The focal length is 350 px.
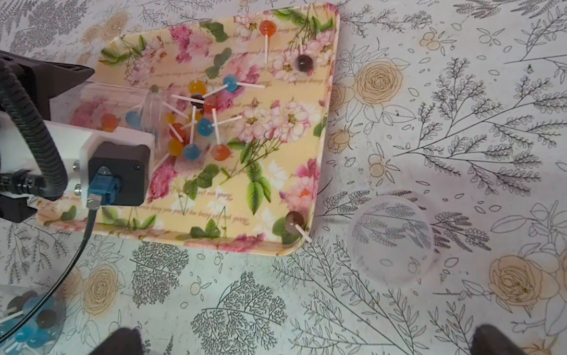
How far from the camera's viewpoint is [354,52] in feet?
0.983

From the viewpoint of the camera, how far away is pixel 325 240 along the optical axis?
25.6 cm

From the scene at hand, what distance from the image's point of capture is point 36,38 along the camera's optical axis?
536 millimetres

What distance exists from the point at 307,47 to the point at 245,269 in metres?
0.190

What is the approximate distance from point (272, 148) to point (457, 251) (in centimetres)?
15.6

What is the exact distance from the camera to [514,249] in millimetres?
207

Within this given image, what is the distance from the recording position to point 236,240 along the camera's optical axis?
0.921 feet

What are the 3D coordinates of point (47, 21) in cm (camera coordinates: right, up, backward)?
(-36.1, 22.4, -54.4)

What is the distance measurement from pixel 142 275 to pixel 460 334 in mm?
246

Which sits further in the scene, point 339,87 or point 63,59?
point 63,59

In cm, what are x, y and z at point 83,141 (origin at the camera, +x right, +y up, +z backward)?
(-11.6, 2.0, -21.0)

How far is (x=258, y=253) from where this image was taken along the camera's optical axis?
0.254 metres

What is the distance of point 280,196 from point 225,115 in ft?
0.320

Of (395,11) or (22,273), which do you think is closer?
(395,11)

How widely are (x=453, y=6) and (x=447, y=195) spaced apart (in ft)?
0.505

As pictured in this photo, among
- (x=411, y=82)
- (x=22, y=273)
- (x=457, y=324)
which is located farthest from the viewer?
(x=22, y=273)

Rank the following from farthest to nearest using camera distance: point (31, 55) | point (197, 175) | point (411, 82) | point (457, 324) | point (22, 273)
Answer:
point (31, 55) > point (22, 273) > point (197, 175) > point (411, 82) > point (457, 324)

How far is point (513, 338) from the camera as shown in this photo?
19.4cm

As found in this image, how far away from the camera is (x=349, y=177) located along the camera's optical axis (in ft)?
0.865

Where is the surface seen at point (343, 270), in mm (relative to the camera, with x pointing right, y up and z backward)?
(42, -58, -244)

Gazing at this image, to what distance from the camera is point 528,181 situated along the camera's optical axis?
8.45 inches

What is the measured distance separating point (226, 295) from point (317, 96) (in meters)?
0.165

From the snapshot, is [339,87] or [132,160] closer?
[132,160]
